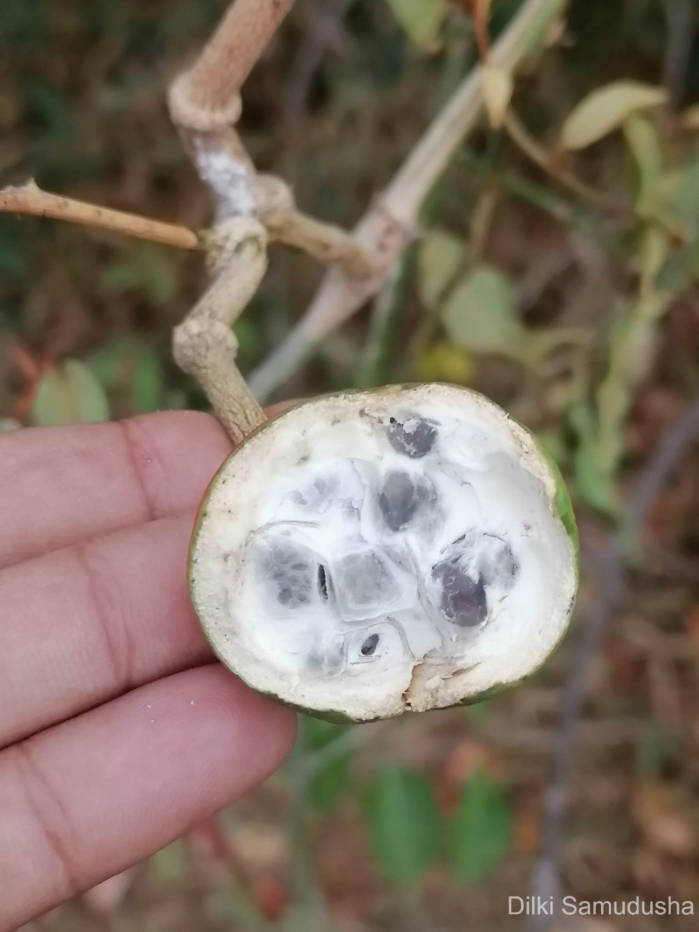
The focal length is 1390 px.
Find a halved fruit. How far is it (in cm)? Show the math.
Position in the image: (386, 554)
Edge pixels: (190, 579), (573, 526)
Apparent size = sqrt((573 - 190)^2 + (579 - 526)^2) = 387 px
Actual size: about 4.3 cm
Distance from the camera = focal length * actual size / apparent size = 1390 * 4.3 / 387 = 15.4 cm
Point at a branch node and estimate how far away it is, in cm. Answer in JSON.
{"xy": [199, 112], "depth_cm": 15.7}
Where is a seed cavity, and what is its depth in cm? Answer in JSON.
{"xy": [460, 593], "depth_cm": 15.4}
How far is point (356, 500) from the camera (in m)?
0.16
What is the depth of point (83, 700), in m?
0.17
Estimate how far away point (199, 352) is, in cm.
15.2
